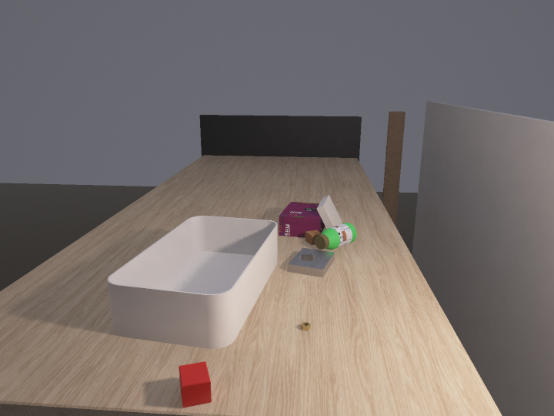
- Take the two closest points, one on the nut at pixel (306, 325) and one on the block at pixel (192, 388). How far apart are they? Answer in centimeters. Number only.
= 16.7
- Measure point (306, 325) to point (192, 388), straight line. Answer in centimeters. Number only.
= 21.5
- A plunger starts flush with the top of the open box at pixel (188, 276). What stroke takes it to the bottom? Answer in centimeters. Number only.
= 7.8
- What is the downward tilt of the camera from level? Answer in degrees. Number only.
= 16
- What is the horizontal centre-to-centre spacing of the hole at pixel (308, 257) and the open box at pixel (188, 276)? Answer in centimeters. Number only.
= 20.9
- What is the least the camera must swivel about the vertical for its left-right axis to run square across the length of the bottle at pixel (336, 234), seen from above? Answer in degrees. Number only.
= 47
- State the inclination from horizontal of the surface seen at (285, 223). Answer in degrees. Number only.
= 90
